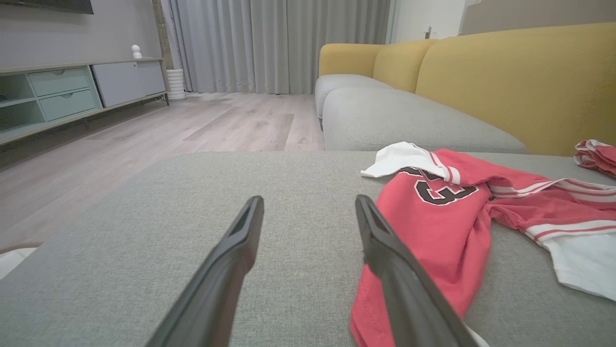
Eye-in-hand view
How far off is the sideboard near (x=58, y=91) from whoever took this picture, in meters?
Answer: It's roughly 1.411 m from the lens.
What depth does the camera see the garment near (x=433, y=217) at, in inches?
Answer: 9.8 in from the camera.
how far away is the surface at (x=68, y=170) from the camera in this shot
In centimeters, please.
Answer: 119.1 cm or so.
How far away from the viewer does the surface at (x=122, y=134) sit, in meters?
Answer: It's 1.725 m away.
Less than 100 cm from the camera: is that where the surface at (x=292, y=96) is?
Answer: No
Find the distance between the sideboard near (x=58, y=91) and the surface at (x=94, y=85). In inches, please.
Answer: Looks like 11.2 in.
